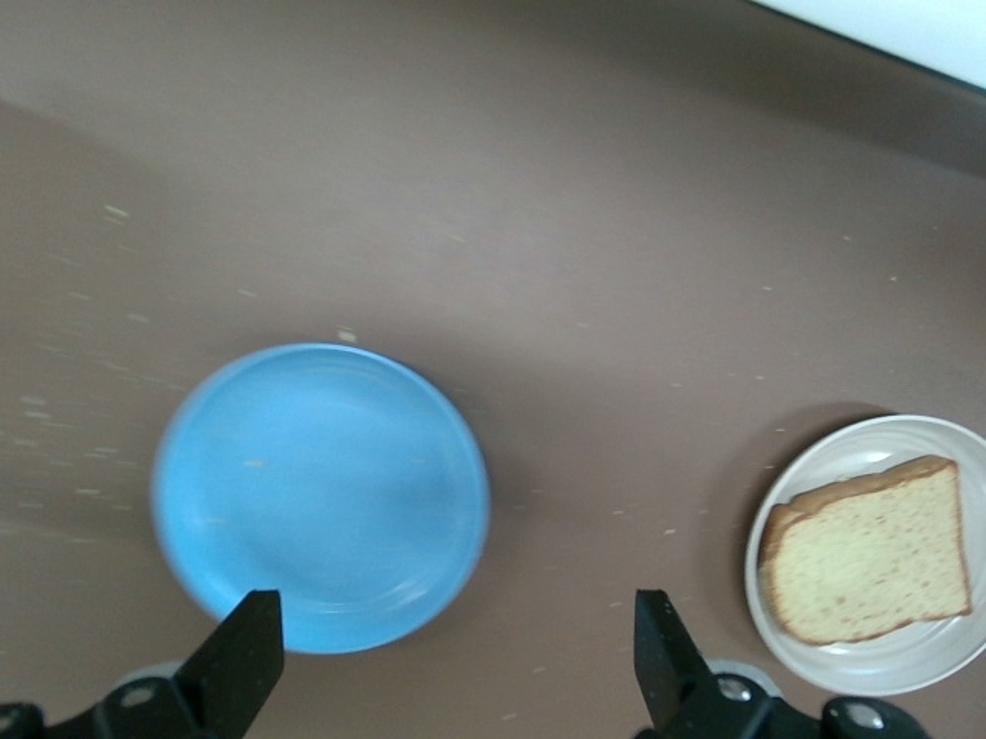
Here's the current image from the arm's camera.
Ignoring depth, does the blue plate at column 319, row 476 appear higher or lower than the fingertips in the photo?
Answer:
Higher.
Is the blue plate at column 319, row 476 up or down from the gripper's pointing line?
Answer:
down
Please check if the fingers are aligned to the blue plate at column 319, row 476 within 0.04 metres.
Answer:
No.
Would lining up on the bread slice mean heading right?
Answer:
Yes.
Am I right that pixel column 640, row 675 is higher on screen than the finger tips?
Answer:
No.
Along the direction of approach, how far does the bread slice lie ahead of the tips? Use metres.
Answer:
0.229
